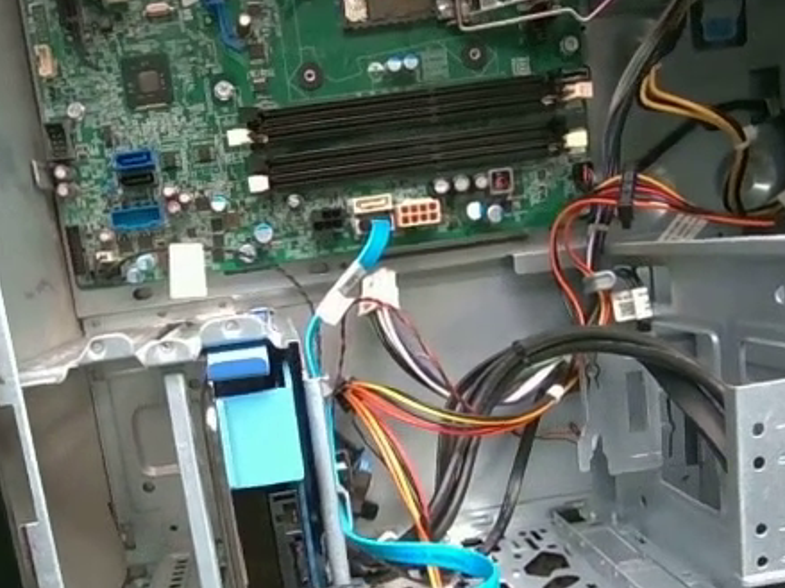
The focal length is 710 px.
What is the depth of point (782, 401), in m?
0.197
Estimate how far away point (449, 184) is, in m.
0.325
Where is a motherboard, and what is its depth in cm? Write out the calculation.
Position in the image: (254, 92)
Endpoints: (42, 110), (581, 67)
Apparent size = sqrt((581 - 42)**2 + (110 - 67)**2) = 541 px
True size ~ 24.5 cm
Distance = focal length * true size / apparent size = 710 * 24.5 / 541 = 32.2 cm
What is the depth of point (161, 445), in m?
0.356
